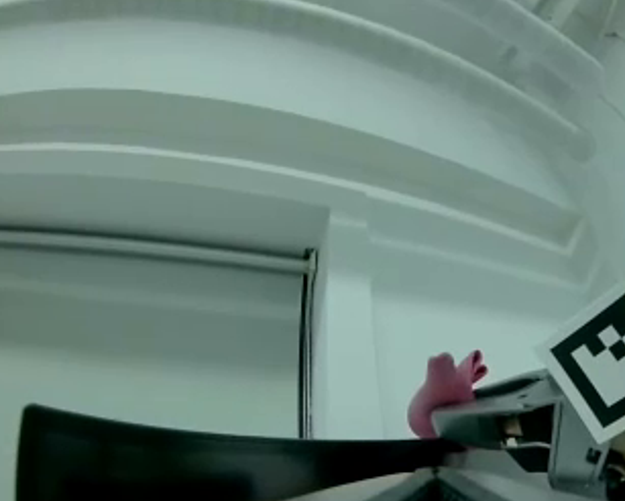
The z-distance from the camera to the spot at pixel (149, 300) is 78.3 cm.
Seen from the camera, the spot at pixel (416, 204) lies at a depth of 89.5 cm.
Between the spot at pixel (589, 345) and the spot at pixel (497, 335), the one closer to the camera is the spot at pixel (589, 345).
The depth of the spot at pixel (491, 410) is 15.9 cm.
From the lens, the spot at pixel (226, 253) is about 86.7 cm away.
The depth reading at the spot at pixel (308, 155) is 89.8 cm.
